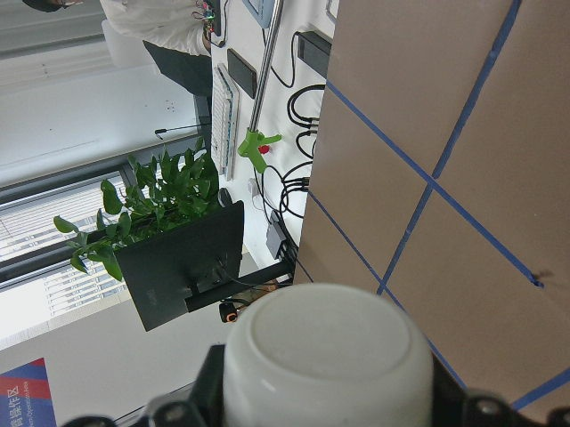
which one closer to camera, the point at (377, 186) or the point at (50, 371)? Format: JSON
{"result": "point at (377, 186)"}
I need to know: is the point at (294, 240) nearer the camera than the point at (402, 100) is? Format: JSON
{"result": false}
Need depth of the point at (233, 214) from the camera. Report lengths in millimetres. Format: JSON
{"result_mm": 1022}
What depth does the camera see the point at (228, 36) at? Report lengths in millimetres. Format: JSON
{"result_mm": 1090}
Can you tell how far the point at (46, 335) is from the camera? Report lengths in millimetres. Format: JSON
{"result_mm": 2457}
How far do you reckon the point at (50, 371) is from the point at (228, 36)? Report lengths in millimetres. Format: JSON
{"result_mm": 2183}
